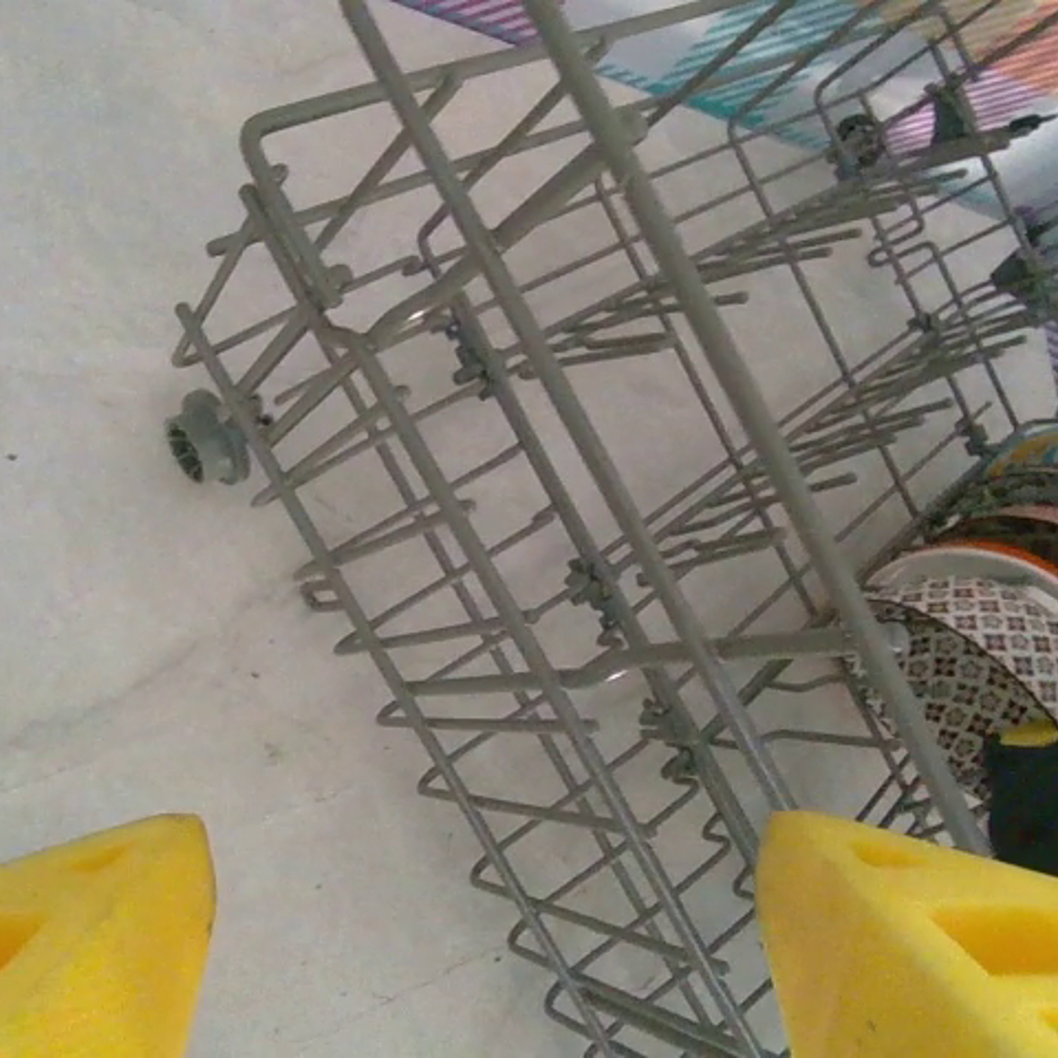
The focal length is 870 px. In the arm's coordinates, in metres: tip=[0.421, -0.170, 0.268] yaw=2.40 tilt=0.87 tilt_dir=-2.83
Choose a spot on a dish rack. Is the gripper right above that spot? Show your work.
Dish rack: at (594, 530)
Spot straight below the gripper: (124, 803)
Offset right in the picture ~ 0.200 m
Offset up in the picture ~ 0.121 m
Picture right, in the arm's axes = (cos(yaw), sin(yaw)) = (cos(2.40), sin(2.40)) = (-0.737, 0.675)
Picture up, in the arm's axes = (-sin(yaw), cos(yaw)) = (-0.675, -0.737)
Move = offset right * picture right + offset up * picture up = 0.200 * (-0.737, 0.675) + 0.121 * (-0.675, -0.737) = (-0.229, 0.046) m
New position = tip + move = (0.421, -0.170) + (-0.229, 0.046) = (0.192, -0.124) m
Distance to move = sqrt((-0.229)**2 + 0.046**2) = 0.234 m
Lined up (within 0.02 m)? 0.234 >= 0.02, so no
